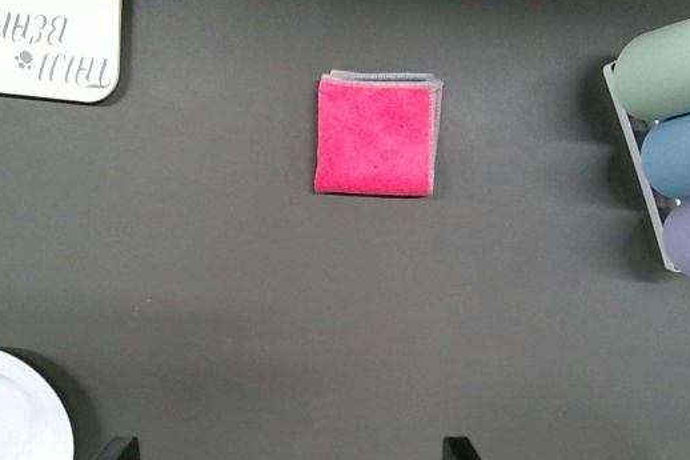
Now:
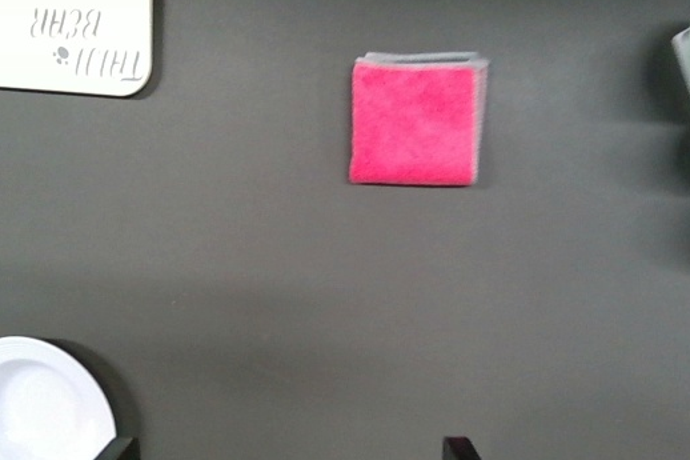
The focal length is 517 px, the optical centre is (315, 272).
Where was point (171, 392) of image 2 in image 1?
[132, 400]
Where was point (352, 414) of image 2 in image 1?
[315, 416]
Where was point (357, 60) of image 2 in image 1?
[323, 76]
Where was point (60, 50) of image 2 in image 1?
[23, 54]
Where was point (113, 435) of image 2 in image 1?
[72, 445]
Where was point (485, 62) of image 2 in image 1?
[440, 82]
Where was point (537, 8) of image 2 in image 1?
[486, 36]
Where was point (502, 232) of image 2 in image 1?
[456, 240]
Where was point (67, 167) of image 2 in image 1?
[27, 172]
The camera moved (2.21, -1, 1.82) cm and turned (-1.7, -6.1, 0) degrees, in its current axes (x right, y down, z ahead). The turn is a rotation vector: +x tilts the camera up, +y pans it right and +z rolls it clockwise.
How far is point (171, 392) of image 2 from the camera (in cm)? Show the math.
In image 1: (132, 400)
Lens distortion: small
Without the rotation = (132, 400) rotated by (1.7, 6.1, 0) degrees = (193, 380)
Disparity in x = 193 − 171 = 22 px
Pixels from centre = 193 − 315 = -122 px
Depth = (focal length × move right − pixels from centre × move ahead) / disparity = (517 × 2.21 − (-122) × 1.82) / 22 = (1142.57 − (-222.04)) / 22 = 1364.61 / 22 = 62.0 cm
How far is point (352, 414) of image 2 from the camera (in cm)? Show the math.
In image 1: (315, 416)
Lens distortion: small
Without the rotation = (315, 416) rotated by (1.7, 6.1, 0) degrees = (370, 400)
Disparity in x = 370 − 352 = 18 px
Pixels from centre = 370 − 315 = 55 px
Depth = (focal length × move right − pixels from centre × move ahead) / disparity = (517 × 2.21 − 55 × 1.82) / 18 = (1142.57 − 100.1) / 18 = 1042.47 / 18 = 57.9 cm
